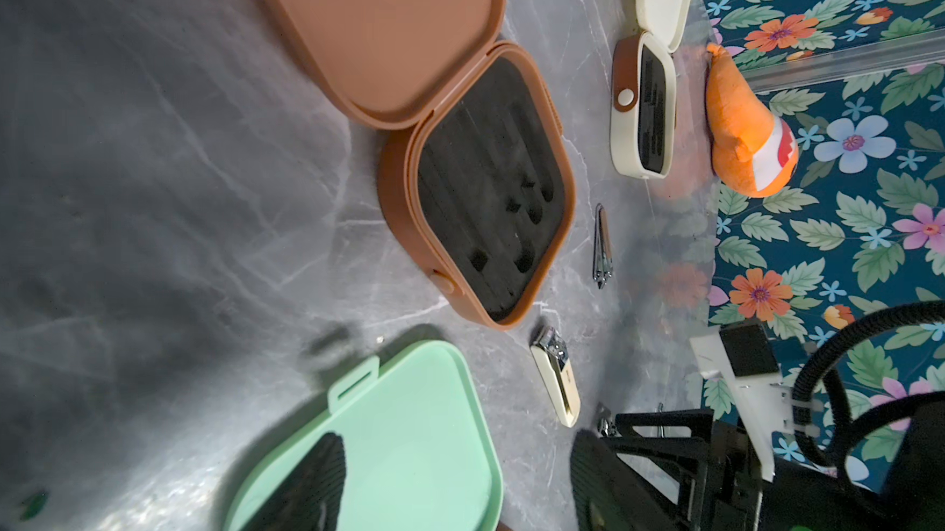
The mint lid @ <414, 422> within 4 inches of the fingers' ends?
Yes
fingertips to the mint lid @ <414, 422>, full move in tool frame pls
Left: 0.9 inches; down: 2.0 inches; forward: 1.9 inches
